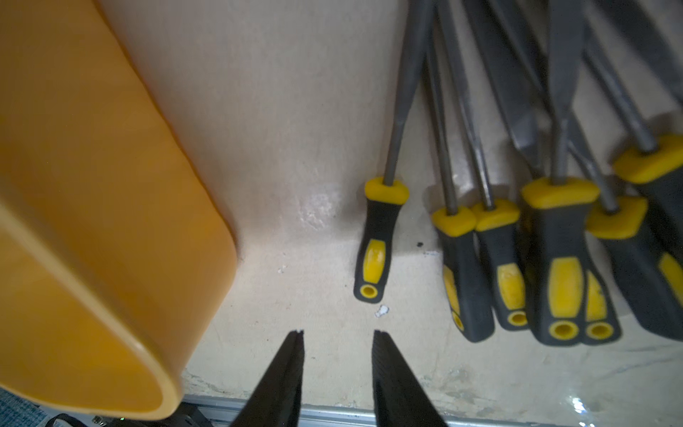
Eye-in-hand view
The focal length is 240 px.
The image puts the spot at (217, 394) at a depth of 24.6 centimetres.
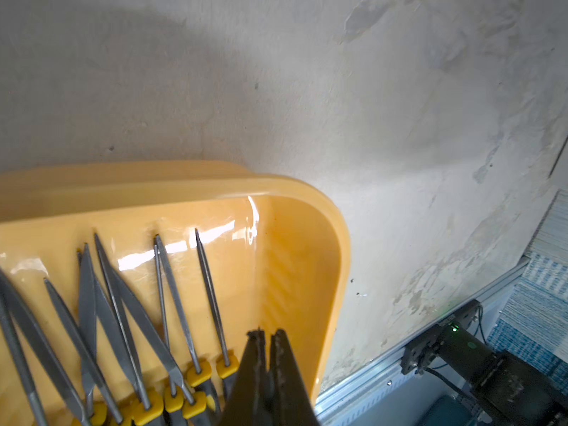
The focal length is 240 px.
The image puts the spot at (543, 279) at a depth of 56.3 centimetres.
